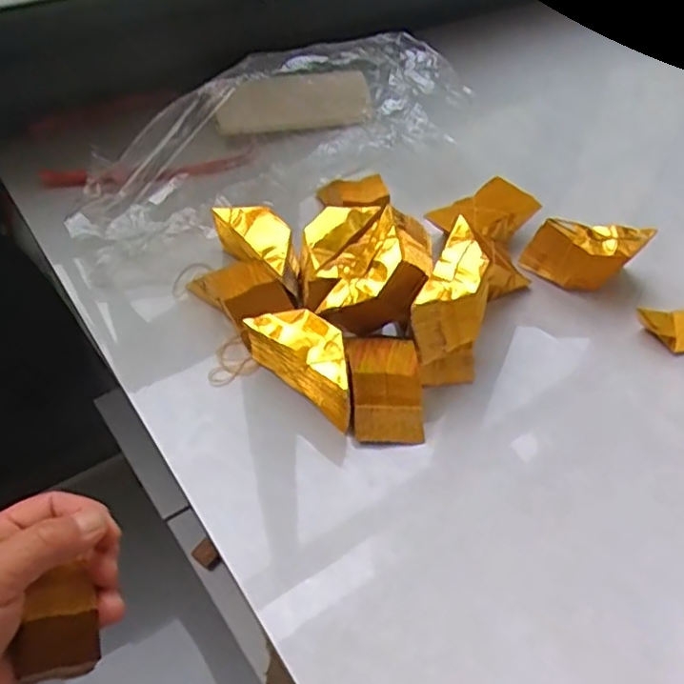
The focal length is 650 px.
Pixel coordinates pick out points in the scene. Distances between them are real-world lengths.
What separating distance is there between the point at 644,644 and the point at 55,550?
11.77 inches

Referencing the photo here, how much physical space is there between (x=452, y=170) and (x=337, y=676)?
459 mm

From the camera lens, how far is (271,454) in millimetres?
415

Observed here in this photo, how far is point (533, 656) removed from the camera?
13.09 inches

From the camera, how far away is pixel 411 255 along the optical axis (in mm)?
435

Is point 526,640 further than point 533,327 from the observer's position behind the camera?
No

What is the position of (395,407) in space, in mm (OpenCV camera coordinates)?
(34, 41, 411)

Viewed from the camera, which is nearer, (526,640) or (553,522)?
(526,640)

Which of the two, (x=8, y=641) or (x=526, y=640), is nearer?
(x=8, y=641)

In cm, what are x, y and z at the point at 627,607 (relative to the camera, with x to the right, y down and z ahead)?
(15.4, 14.3, 35.0)

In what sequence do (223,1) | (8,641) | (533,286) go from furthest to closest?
(223,1) > (533,286) > (8,641)

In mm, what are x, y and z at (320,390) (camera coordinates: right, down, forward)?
(-13, 30, 404)

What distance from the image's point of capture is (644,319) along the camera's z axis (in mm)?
480

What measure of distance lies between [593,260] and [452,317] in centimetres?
14.7

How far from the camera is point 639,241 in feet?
1.624

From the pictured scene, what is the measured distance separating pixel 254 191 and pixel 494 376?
10.76 inches

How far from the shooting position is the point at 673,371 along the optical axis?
46.7 cm

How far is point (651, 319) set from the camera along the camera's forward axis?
0.476 meters

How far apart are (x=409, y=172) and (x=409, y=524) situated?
35.6 centimetres

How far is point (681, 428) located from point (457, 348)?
0.512ft

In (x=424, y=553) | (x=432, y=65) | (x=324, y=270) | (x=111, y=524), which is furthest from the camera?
(x=432, y=65)

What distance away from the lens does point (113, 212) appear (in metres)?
0.495

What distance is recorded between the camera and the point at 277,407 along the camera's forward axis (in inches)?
17.12
